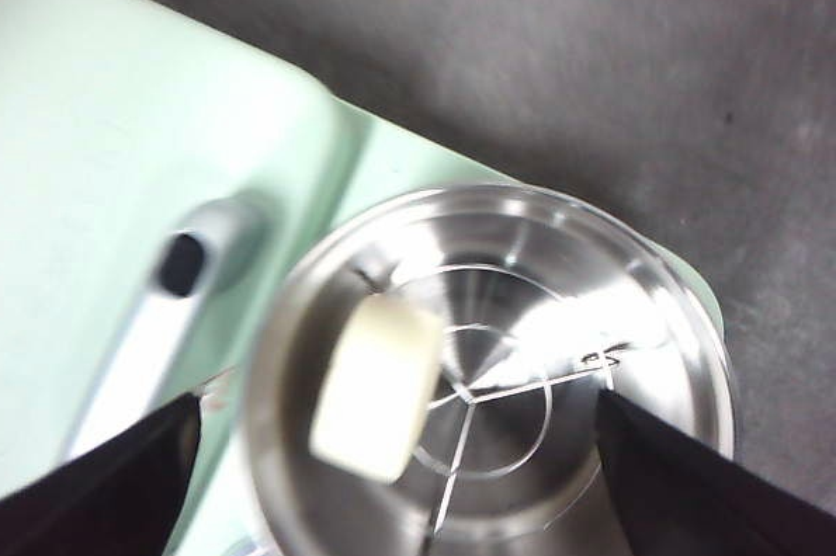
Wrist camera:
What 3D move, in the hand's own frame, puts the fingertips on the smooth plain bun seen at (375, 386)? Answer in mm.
8 millimetres left, then 43 millimetres down, then 76 millimetres forward
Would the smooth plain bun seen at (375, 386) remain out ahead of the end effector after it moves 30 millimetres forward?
Yes
